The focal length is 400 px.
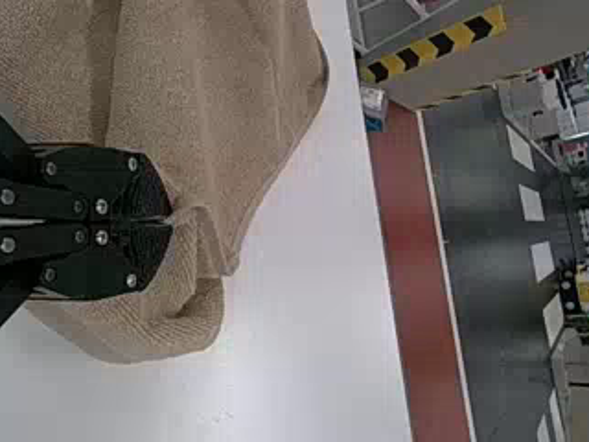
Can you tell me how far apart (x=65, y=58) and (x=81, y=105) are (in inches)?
1.22

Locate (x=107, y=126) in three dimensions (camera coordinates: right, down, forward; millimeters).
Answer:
(-127, -65, 274)

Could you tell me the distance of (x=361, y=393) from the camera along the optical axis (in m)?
0.437

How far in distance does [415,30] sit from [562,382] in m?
5.621

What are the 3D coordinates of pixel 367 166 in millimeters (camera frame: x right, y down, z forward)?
(98, -73, 535)

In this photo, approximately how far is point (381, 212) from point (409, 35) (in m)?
0.976

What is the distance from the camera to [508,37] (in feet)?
6.624

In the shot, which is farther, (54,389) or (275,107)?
(275,107)

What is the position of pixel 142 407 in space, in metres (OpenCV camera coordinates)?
(-0.097, 0.120, 0.258)

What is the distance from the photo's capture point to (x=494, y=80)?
2.531 meters

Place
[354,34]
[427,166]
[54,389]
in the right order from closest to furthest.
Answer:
[54,389] → [354,34] → [427,166]

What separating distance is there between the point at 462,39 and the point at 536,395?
4332 millimetres

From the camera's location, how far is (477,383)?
3.069 meters

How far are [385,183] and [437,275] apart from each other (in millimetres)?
865

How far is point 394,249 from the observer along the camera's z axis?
234.4 centimetres

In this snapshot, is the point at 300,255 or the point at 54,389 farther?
the point at 300,255

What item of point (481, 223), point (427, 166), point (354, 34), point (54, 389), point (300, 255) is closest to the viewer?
point (54, 389)

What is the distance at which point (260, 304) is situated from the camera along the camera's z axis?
0.348 meters

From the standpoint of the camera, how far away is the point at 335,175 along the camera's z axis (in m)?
0.474

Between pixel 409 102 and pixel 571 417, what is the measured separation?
576.0 centimetres

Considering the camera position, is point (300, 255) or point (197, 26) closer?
point (197, 26)

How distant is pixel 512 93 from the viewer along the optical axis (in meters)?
6.213

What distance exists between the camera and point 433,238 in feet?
9.372
